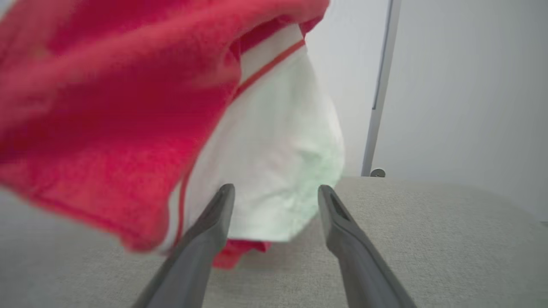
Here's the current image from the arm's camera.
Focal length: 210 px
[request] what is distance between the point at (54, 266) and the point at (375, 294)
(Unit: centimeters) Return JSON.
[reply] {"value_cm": 34.7}
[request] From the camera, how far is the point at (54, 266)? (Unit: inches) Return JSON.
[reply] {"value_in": 9.2}
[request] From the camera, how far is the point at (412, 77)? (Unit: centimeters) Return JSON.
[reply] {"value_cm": 53.0}
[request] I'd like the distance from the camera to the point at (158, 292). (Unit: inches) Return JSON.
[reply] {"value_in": 2.2}
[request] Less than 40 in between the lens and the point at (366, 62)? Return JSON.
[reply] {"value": true}
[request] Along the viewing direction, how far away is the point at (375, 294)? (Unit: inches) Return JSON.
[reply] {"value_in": 2.2}
